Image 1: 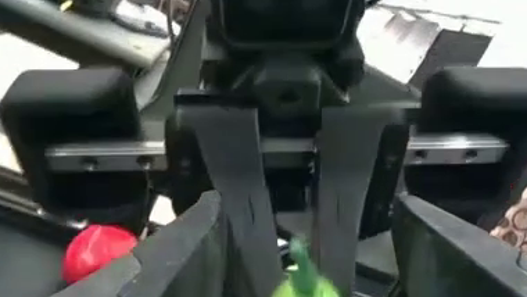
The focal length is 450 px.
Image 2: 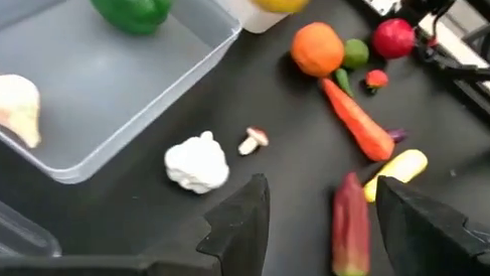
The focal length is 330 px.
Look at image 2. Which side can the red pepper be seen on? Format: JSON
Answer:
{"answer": "right"}
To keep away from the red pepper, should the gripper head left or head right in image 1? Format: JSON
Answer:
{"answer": "right"}
